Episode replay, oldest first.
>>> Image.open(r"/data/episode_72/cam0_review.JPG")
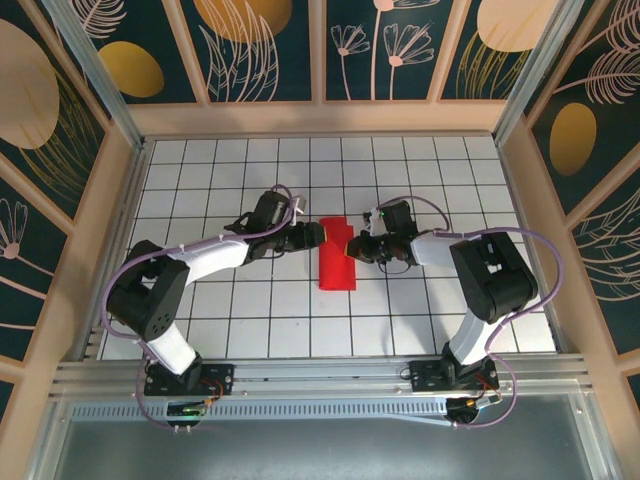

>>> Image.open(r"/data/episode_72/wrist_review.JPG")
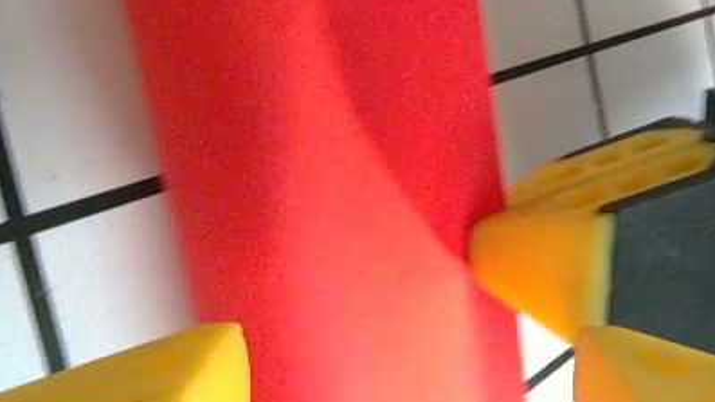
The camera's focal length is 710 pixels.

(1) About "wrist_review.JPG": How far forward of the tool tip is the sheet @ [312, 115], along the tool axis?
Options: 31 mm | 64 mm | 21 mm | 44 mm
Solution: 64 mm
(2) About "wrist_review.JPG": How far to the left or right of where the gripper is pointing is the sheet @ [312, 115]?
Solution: Left 20 mm
